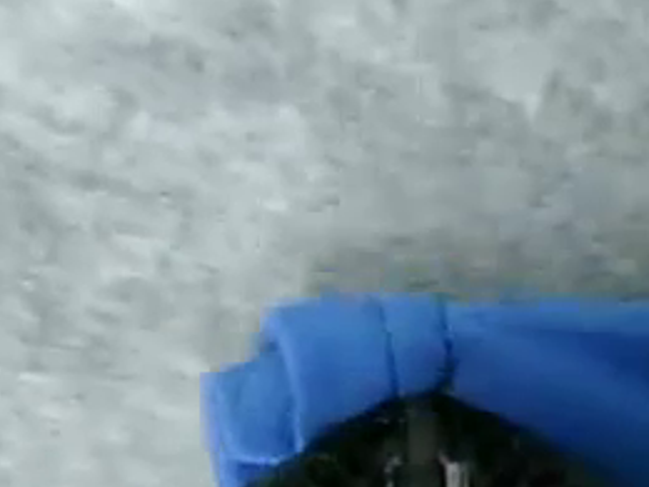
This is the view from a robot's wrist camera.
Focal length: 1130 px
(1) 200mm — is the spot at x=220, y=16 closer than that to the camera?
A. No B. Yes
Solution: B
(2) Please tell me the depth of the spot at x=500, y=188 as seen from the camera.
A. 69mm B. 221mm C. 102mm D. 150mm
Solution: C
(3) What is the Euclidean distance between the spot at x=433, y=460 and the spot at x=71, y=305?
A. 20mm B. 28mm C. 14mm D. 39mm
Solution: D
(4) Could you estimate how far the spot at x=600, y=166 is from the camera?
A. 100mm B. 48mm C. 33mm D. 69mm
Solution: A
(5) Looking at this photo, what's the depth of the spot at x=580, y=380?
A. 56mm B. 115mm C. 238mm D. 490mm
Solution: B
(6) The spot at x=220, y=16 from the spot at x=500, y=188, distance?
A. 83mm B. 29mm C. 142mm D. 49mm
Solution: B
(7) how far the spot at x=138, y=196 from the spot at x=580, y=380
A. 48mm B. 129mm C. 78mm D. 29mm
Solution: A
